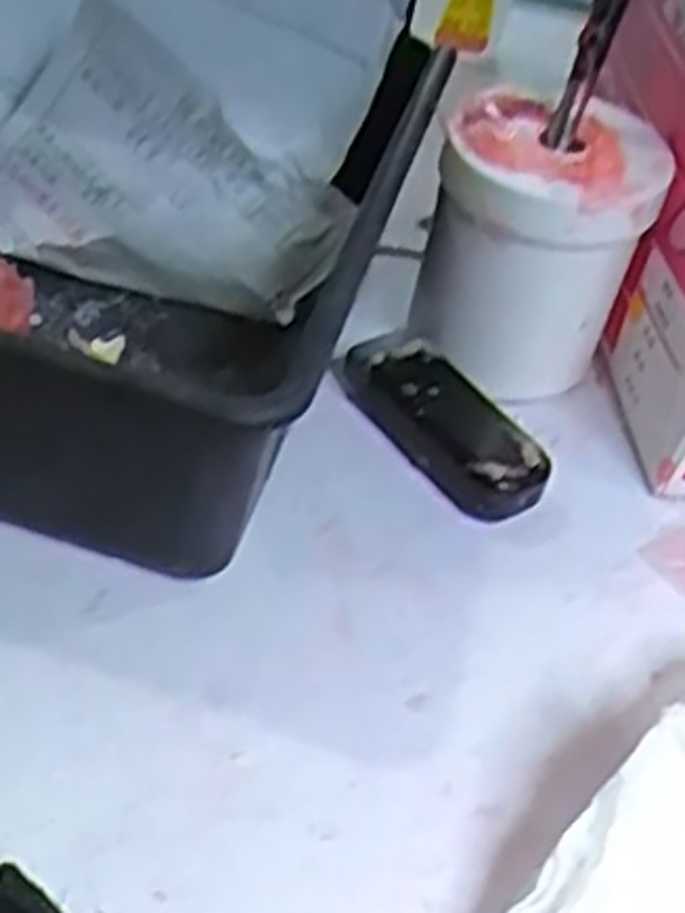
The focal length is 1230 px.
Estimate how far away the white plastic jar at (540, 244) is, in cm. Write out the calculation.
Endpoints: (593, 98), (534, 400)
True span ≈ 8.1 cm
Apparent span = sqrt((593 - 534)^2 + (400 - 98)^2) = 308 px
Distance = focal length * true span / apparent span = 1230 * 8.1 / 308 = 32.3 cm
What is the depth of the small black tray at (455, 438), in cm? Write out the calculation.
Endpoints: (358, 343), (532, 508)
True span ≈ 6.1 cm
Apparent span = sqrt((532 - 358)^2 + (508 - 343)^2) = 240 px
Distance = focal length * true span / apparent span = 1230 * 6.1 / 240 = 31.3 cm
